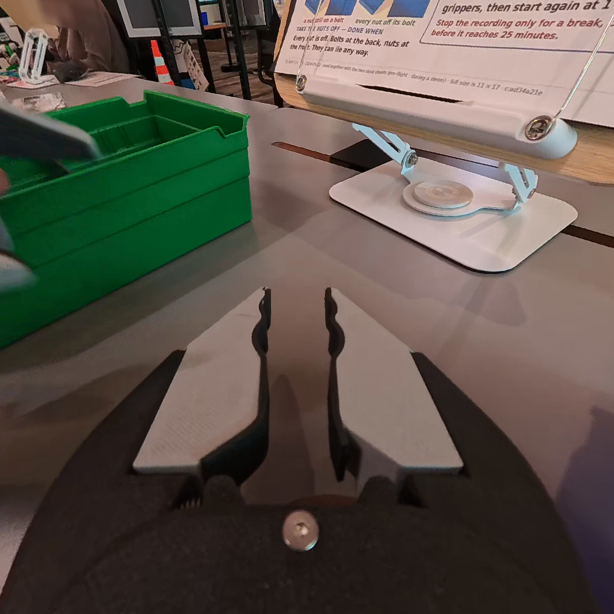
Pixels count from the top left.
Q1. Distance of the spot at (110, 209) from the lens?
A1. 0.235 metres

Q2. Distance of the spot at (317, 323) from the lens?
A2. 0.237 metres

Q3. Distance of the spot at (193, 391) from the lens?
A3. 0.079 metres

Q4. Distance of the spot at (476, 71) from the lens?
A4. 0.197 metres

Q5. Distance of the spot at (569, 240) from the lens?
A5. 0.297 metres

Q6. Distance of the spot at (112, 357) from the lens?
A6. 0.223 metres

